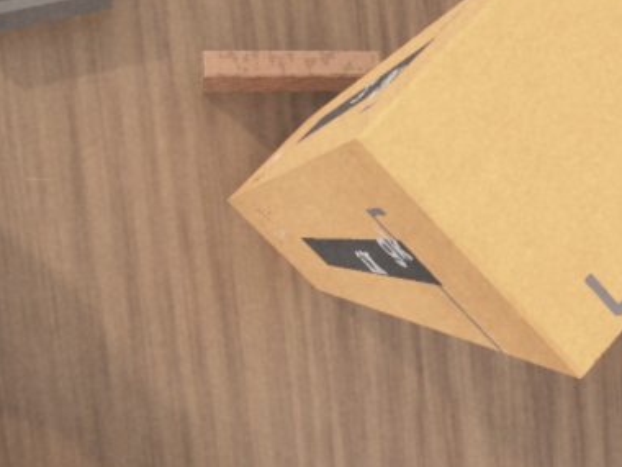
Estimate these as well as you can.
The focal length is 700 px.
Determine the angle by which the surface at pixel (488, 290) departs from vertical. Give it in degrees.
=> 1
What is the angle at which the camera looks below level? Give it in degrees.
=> 78
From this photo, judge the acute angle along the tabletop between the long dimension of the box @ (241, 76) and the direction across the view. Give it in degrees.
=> 3
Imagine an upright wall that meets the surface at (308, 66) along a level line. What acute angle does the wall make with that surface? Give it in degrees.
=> 88
